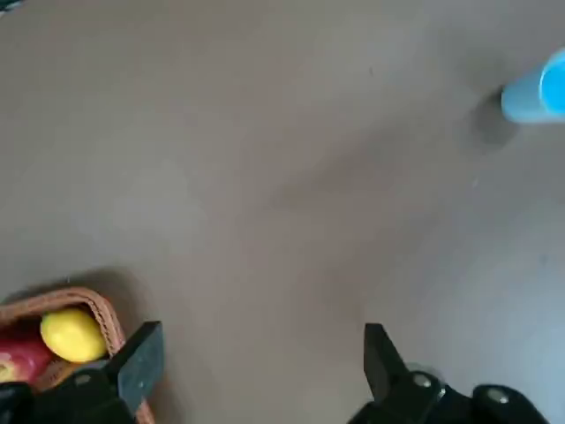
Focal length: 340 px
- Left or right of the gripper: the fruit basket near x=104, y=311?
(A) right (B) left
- B
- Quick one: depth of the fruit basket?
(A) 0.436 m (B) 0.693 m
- A
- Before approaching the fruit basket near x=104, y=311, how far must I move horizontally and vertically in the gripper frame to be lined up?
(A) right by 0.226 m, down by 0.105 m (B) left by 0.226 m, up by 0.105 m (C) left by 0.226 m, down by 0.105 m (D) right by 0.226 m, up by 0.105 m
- C
